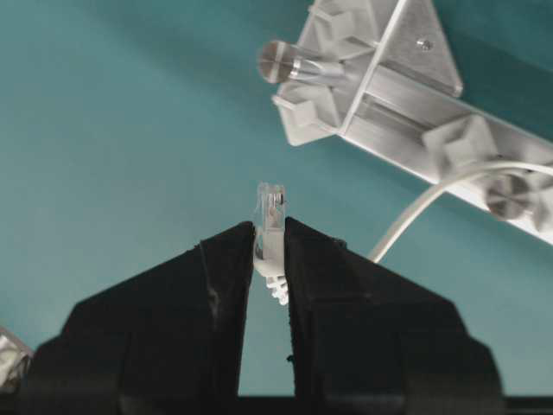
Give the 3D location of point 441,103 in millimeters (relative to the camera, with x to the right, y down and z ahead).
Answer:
(58, -39, 194)

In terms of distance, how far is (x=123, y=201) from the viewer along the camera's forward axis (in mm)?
294

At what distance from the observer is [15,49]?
307 mm

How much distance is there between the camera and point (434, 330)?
79 millimetres

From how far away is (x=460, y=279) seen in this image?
23.2 cm

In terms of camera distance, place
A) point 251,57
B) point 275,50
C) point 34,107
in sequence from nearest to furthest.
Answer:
point 275,50 < point 251,57 < point 34,107

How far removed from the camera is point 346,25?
195mm

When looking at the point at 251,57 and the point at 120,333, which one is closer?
the point at 120,333

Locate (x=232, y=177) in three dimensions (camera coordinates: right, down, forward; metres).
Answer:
(-0.020, -0.018, 0.266)

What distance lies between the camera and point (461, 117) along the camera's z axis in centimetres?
19.2

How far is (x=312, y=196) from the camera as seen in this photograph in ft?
0.825

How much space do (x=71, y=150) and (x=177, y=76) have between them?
78 millimetres

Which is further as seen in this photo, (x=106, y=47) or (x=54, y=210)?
(x=54, y=210)

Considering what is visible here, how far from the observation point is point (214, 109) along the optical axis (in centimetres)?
26.4

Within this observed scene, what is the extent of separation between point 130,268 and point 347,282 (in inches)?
8.69

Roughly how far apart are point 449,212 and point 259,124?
9.2 centimetres

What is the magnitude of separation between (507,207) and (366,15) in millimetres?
82

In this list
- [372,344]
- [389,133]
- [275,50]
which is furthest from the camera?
[389,133]

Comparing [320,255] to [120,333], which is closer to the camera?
[120,333]

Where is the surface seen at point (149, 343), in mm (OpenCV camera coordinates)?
(-17, 17, 76)

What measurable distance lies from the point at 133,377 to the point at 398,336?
3.6cm

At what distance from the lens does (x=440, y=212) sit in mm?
231

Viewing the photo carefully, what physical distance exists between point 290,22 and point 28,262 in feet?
0.674
